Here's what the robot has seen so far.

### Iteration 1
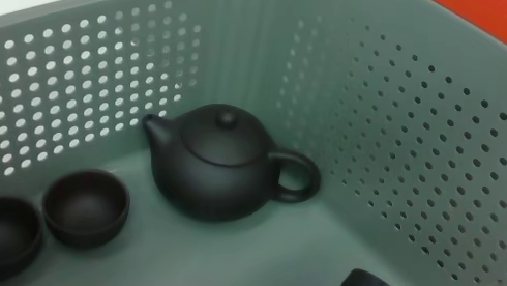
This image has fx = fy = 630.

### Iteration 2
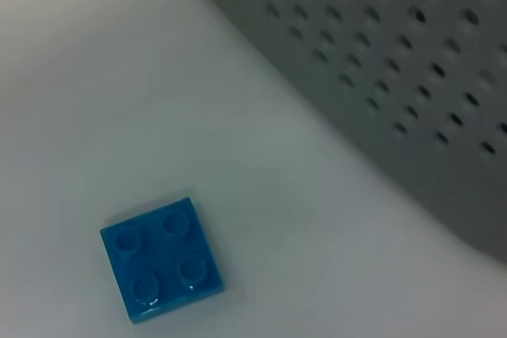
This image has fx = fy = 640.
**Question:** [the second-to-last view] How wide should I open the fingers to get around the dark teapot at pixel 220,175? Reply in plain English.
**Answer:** Measured across, the dark teapot at pixel 220,175 comes to 0.088m.

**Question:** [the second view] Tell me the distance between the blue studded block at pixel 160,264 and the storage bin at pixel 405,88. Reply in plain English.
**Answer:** The real-world distance between the blue studded block at pixel 160,264 and the storage bin at pixel 405,88 is approximately 0.089m.

